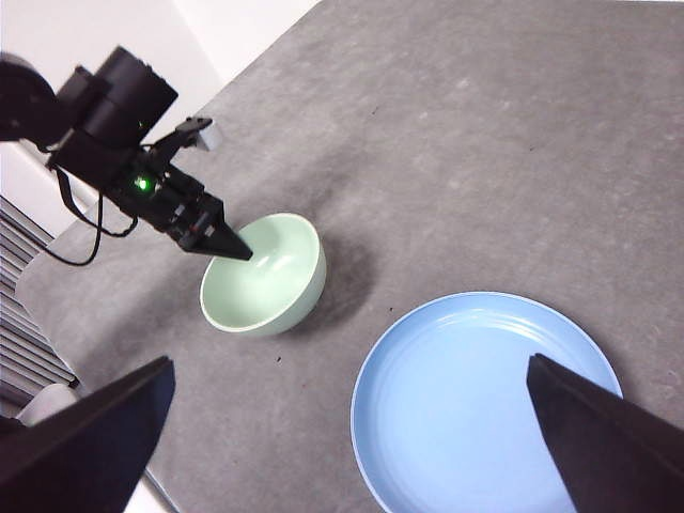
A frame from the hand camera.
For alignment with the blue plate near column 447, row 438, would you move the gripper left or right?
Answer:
right
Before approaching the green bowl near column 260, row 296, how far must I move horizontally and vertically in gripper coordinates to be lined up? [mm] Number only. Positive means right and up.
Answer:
[-98, -158]
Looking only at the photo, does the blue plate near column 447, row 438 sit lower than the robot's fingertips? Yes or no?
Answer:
yes
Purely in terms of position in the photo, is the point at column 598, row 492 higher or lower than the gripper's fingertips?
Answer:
lower
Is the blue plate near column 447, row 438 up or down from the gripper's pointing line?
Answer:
down
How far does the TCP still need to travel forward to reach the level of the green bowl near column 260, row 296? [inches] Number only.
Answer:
14.3
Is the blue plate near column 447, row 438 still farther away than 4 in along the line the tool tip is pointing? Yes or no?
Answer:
yes
